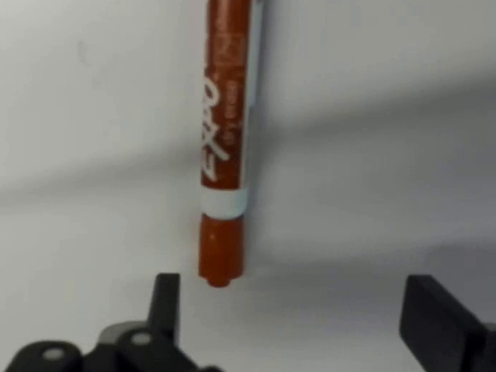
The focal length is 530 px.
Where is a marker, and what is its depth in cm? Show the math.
Location: (222, 170)
Endpoints: (202, 133), (249, 134)
Size in pixels = sqrt((249 - 202)^2 + (134 - 133)^2) = 47 px
Physical size: about 1.5 cm
Depth = focal length * physical size / size in pixels = 530 * 1.5 / 47 = 16.9 cm
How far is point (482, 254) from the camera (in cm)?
20.9
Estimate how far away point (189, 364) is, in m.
0.11
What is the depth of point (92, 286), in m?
0.21
